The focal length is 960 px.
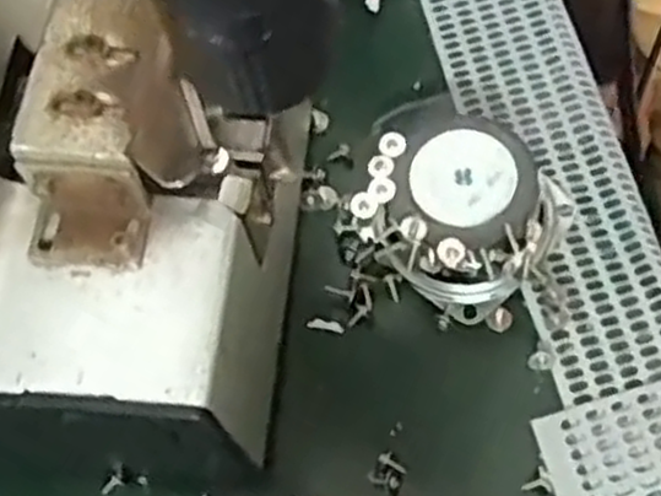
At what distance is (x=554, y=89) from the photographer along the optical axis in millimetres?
316

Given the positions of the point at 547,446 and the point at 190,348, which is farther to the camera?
the point at 547,446

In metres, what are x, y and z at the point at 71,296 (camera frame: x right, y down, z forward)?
(-0.056, 0.011, 0.219)

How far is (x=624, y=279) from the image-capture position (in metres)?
0.29

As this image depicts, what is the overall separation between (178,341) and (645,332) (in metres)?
0.14

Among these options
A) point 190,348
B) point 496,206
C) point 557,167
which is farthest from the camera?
point 557,167

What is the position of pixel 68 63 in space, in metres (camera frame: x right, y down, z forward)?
(-0.056, -0.040, 0.214)

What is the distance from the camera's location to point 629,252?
28.9 centimetres

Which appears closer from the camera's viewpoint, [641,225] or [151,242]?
[151,242]

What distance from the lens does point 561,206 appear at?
0.30 meters

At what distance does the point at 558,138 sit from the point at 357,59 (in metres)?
0.07

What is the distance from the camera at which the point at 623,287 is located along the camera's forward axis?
0.938 ft

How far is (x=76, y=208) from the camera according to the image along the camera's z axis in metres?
0.23

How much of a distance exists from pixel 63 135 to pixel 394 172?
10.5 cm

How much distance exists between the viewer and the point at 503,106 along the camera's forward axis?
31.7cm

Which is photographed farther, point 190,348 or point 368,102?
point 368,102

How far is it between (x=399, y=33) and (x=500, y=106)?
0.150 ft

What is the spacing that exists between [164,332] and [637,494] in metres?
0.14

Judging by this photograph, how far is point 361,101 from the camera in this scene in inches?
12.92

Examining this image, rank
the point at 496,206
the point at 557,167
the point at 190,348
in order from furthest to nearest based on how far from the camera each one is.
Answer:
the point at 557,167 → the point at 496,206 → the point at 190,348

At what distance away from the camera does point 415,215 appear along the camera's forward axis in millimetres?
276

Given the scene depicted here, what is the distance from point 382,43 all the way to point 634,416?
0.15m

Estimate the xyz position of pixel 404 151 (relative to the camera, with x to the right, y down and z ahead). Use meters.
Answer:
(0.022, -0.029, 0.285)
